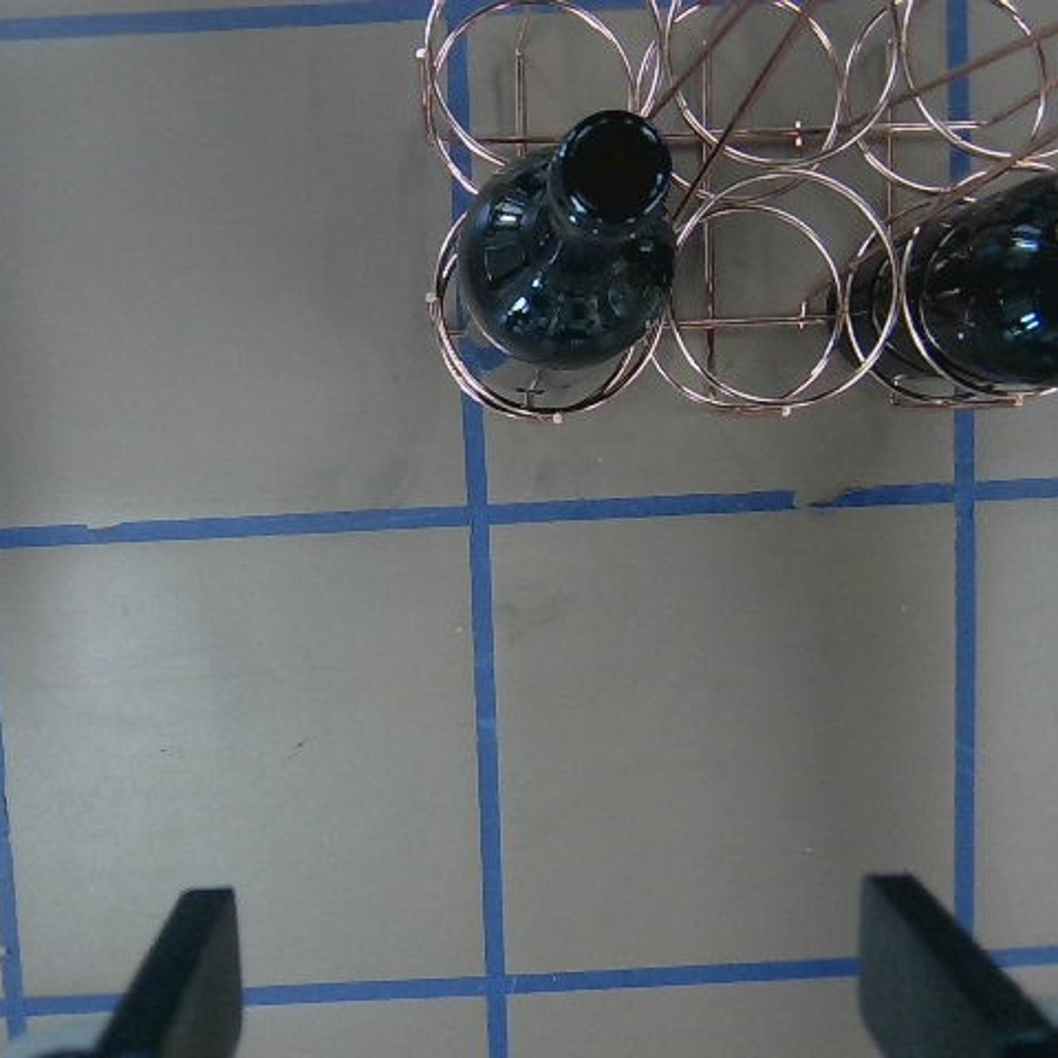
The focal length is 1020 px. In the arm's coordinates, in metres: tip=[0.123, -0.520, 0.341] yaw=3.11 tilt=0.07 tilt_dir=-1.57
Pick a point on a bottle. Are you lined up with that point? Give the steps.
Bottle: at (560, 298)
Going straight down, the gripper lands at: (494, 628)
Gap right in the image ≈ 0.018 m
Gap up in the image ≈ 0.125 m
Image right, in the arm's axes = (cos(yaw), sin(yaw)) = (cos(3.11), sin(3.11)) = (-1.000, 0.032)
Image up, in the arm's axes = (-sin(yaw), cos(yaw)) = (-0.032, -1.000)
Move = gap right · image right + gap up · image up = 0.018 · (-1.000, 0.032) + 0.125 · (-0.032, -1.000) = (-0.022, -0.124) m
Goal = tip + move = (0.123, -0.520) + (-0.022, -0.124) = (0.101, -0.644) m
Distance to move = √((-0.022)² + (-0.124)²) = 0.126 m
Lined up (within 0.02 m)? 0.126 ≥ 0.02, so no
